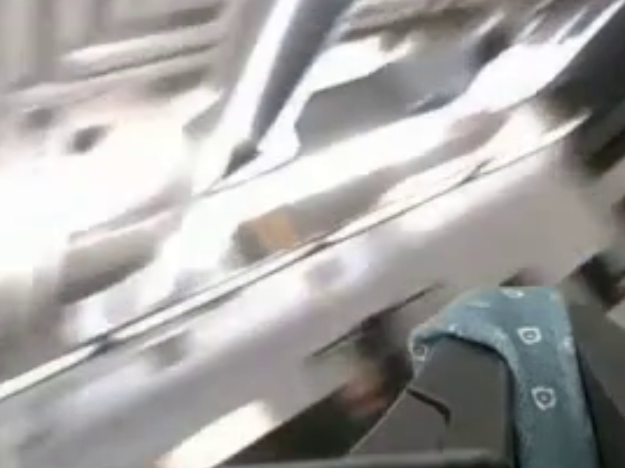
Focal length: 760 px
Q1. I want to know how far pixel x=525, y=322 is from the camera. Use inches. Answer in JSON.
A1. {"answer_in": 3.6}

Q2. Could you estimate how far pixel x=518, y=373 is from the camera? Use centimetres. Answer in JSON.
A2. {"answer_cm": 8.0}

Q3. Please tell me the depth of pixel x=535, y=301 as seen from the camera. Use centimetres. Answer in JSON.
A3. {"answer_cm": 9.5}

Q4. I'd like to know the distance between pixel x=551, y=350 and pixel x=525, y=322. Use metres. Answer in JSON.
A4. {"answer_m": 0.008}

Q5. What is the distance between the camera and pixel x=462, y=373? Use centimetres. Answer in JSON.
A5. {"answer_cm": 8.0}

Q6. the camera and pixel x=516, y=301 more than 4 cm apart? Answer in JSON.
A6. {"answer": true}

